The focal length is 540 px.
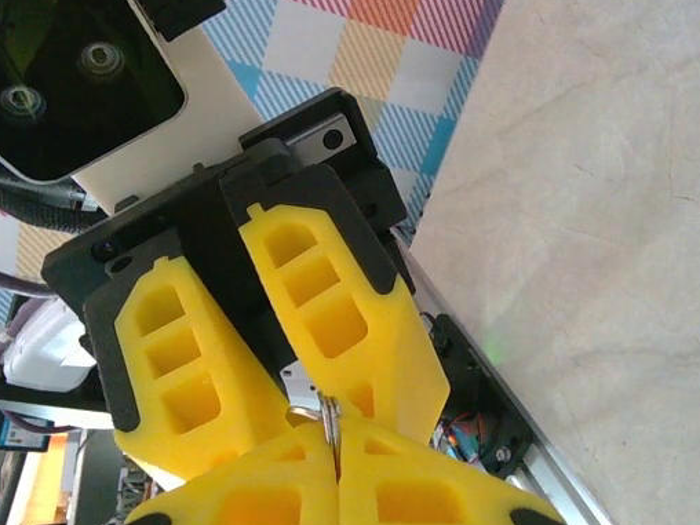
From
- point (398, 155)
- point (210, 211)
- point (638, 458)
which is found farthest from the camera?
point (398, 155)

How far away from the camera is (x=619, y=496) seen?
415 mm

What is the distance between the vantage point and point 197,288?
0.12 m

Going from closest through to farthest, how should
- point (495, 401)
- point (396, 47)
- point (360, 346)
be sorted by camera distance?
point (360, 346), point (495, 401), point (396, 47)

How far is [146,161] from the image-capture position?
0.530 ft

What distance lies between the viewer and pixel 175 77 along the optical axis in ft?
0.38

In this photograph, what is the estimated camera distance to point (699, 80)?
1.303 feet

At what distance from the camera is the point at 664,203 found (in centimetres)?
41.1

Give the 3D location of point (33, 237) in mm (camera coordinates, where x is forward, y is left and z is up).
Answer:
(691, 416, 33)

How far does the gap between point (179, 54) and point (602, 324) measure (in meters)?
0.42

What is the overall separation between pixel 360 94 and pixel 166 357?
0.66 m

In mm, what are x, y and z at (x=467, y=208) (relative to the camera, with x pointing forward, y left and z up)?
(653, -140, 65)

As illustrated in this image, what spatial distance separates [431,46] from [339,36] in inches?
5.04

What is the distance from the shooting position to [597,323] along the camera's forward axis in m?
0.46

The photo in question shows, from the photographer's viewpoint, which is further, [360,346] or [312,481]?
[360,346]

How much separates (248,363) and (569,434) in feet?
1.37

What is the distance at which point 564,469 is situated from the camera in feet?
1.53

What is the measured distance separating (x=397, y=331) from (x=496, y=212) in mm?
524

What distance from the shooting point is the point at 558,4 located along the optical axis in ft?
1.80

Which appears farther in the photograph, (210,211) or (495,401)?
(495,401)

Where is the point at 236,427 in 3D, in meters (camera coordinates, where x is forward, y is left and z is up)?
(0.099, 0.021, -0.030)

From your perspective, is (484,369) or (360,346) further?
(484,369)

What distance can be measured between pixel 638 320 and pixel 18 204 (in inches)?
16.35
